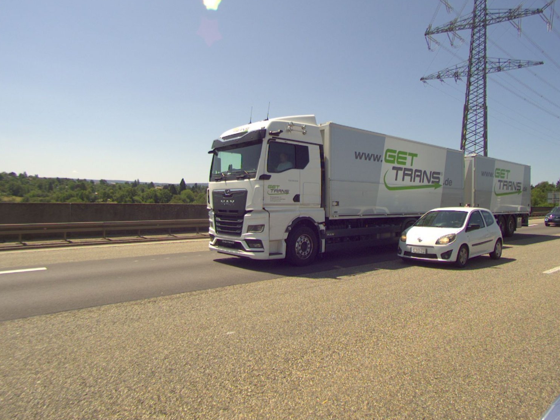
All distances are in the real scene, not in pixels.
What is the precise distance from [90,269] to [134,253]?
2.85 metres

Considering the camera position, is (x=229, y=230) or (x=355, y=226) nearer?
(x=229, y=230)

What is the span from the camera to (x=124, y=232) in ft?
51.0

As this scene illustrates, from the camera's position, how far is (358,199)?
423 inches

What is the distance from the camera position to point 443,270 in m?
8.82

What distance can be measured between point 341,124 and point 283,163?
1.99 metres

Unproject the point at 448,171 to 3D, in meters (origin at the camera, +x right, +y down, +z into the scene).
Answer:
(6.36, -1.42, 14.33)

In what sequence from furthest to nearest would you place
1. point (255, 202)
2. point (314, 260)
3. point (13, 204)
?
1. point (13, 204)
2. point (314, 260)
3. point (255, 202)

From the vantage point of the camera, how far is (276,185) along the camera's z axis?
889 centimetres

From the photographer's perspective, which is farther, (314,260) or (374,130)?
(374,130)

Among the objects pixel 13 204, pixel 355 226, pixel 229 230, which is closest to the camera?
pixel 229 230

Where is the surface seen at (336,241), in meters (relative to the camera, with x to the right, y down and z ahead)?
(1.56, 0.84, 10.45)

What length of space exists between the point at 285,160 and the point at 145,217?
892cm

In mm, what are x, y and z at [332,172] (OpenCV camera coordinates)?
(1376, -963, 9966)

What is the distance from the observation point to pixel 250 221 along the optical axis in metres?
8.85

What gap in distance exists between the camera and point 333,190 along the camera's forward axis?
394 inches

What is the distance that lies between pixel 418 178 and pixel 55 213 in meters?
13.1

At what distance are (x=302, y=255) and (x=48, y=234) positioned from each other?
10.1 m

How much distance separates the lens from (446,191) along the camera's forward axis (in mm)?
14135

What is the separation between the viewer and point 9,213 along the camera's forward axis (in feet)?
42.5

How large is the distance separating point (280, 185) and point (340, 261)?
264cm

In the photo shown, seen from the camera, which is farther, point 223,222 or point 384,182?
point 384,182

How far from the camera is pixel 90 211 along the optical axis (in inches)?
577
